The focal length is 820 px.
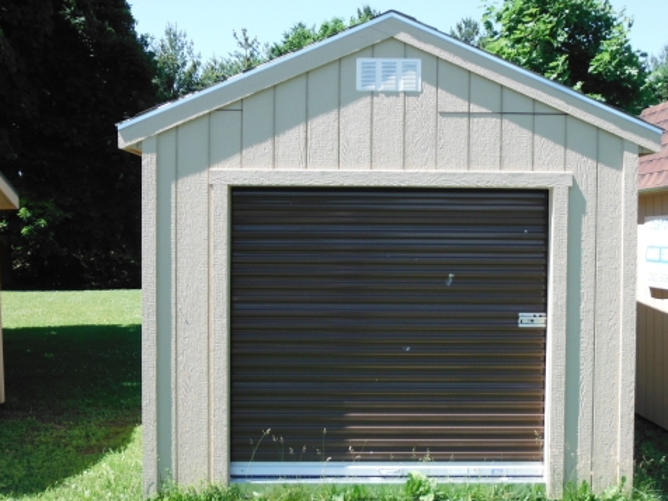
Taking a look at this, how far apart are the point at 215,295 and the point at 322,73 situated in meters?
1.83

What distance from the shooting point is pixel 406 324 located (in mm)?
6287

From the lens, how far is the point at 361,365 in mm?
6280

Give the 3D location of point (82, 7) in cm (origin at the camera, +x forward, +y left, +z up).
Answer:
(1400, 424, 409)

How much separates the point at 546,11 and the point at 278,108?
10576 millimetres

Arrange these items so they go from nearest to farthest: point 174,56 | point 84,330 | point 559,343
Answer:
1. point 559,343
2. point 84,330
3. point 174,56

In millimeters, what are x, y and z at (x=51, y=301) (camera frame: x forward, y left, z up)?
(28567, 9778, -1753)

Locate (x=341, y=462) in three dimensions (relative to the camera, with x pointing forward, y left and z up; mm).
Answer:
(6245, -59, -1628)

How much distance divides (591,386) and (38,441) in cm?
550

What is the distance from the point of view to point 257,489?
20.2 ft

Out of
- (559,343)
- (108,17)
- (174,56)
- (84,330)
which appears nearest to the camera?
(559,343)

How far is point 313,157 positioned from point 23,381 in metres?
7.74

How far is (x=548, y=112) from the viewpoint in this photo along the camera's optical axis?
20.1ft

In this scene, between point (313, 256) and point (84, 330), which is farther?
point (84, 330)

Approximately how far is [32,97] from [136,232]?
11.4ft

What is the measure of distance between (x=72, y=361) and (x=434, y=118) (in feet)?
32.3

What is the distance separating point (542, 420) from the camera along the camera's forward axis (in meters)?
6.25

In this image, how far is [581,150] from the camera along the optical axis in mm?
6138

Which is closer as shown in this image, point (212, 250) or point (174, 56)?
point (212, 250)

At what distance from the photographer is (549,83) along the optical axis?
606 cm

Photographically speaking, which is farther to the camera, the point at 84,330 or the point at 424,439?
the point at 84,330

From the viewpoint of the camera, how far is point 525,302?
20.6 ft

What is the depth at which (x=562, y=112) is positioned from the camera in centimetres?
612
